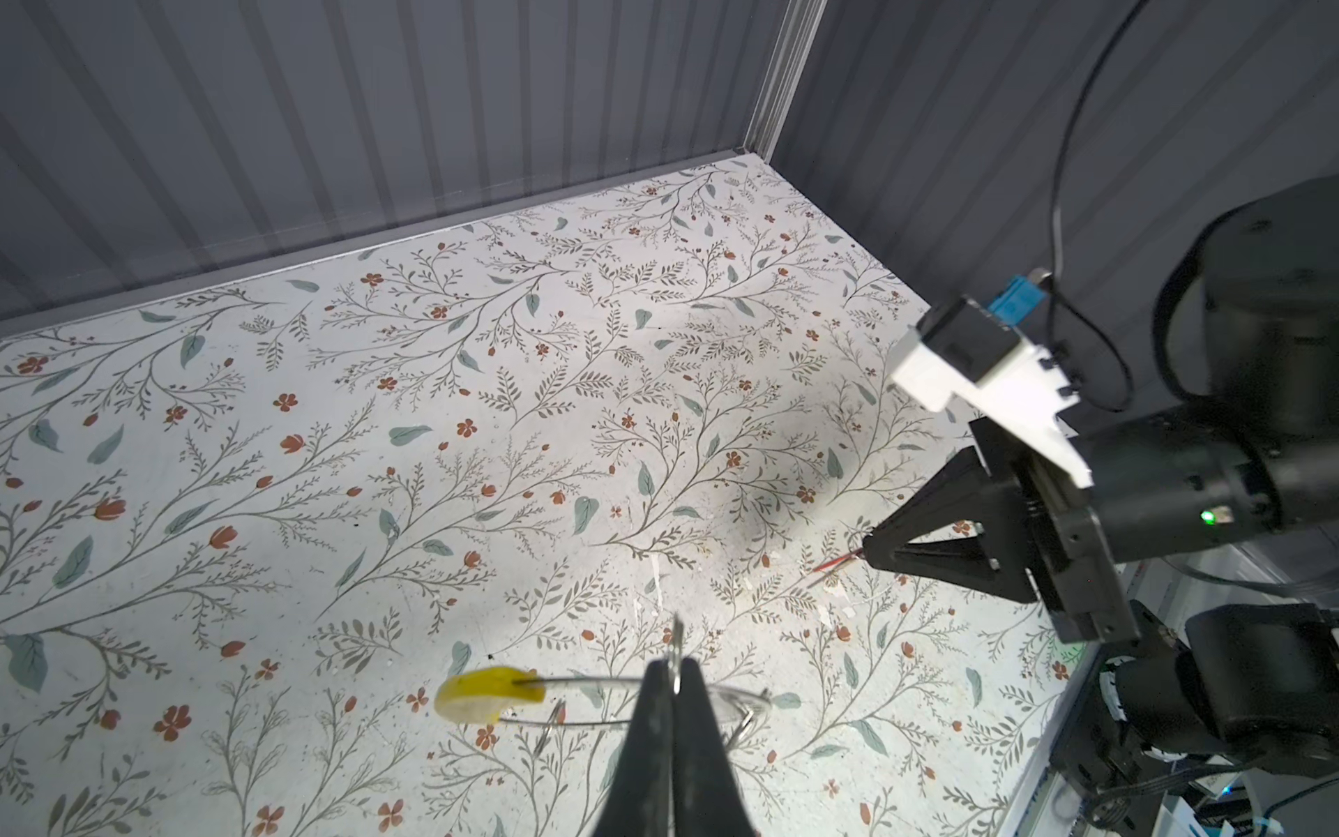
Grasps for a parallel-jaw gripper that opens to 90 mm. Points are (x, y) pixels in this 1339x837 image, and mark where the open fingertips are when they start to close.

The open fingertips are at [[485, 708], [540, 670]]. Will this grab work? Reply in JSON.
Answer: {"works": false, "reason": "finger_hits_object"}

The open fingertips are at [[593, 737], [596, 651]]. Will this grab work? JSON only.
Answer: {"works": false, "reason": "slips"}

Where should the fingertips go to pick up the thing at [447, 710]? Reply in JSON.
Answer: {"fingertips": [[513, 734], [524, 653]]}

